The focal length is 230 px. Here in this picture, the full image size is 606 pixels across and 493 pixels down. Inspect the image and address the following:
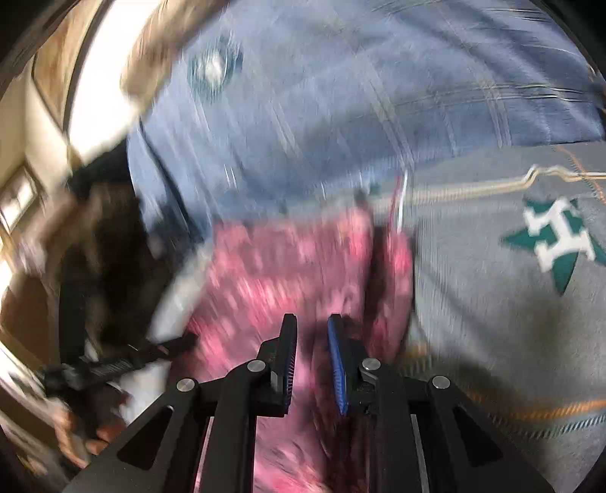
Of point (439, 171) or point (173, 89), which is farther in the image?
point (173, 89)

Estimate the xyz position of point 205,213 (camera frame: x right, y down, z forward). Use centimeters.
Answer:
(-21.4, -9.5, 45.3)

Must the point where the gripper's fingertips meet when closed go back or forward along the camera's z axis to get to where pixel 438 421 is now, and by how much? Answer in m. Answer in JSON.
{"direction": "back", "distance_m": 0.079}

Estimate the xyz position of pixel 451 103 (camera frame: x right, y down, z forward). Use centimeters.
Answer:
(17.4, -18.7, 19.3)

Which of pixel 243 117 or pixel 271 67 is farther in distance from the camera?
pixel 243 117

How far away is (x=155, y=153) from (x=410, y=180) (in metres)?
0.543

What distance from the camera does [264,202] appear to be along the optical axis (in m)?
0.387

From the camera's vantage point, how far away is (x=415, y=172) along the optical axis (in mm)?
259

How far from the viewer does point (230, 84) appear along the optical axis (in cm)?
28.8

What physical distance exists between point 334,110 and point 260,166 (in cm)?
15.2

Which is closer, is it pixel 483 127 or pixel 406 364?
pixel 406 364

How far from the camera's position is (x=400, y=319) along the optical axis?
14.1cm

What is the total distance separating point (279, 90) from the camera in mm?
271

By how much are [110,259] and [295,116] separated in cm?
46.4

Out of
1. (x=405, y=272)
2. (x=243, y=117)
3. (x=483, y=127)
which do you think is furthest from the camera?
(x=243, y=117)

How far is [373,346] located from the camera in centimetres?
13.6

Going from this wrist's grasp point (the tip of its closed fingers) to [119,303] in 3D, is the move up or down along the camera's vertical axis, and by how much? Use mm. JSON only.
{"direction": "down", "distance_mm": 60}

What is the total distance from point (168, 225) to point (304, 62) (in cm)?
47.0

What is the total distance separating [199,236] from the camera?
0.499 meters

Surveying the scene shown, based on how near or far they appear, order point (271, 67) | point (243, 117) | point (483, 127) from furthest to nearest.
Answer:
point (243, 117) → point (271, 67) → point (483, 127)

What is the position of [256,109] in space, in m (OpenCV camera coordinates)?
(-0.077, -0.230, 0.299)

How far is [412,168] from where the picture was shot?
0.882 ft

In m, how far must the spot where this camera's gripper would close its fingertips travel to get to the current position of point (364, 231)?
0.084

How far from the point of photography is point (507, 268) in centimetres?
11.8

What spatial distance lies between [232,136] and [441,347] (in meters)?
0.401

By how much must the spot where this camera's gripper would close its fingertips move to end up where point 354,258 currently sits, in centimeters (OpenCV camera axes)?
(3.2, -3.6, 3.3)

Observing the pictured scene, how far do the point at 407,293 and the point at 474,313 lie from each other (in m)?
0.050
